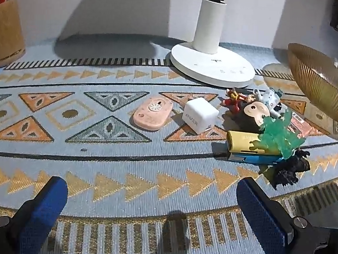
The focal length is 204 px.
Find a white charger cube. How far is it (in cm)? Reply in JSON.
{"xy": [200, 115], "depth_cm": 20.2}
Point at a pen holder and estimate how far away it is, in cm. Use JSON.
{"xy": [0, 34], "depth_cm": 27.5}
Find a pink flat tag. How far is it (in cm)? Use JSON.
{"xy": [152, 115], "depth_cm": 21.8}
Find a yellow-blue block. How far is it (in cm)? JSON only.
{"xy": [245, 151], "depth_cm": 17.7}
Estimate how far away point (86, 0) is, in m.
0.343
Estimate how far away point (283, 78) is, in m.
0.363
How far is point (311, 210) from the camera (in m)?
0.142
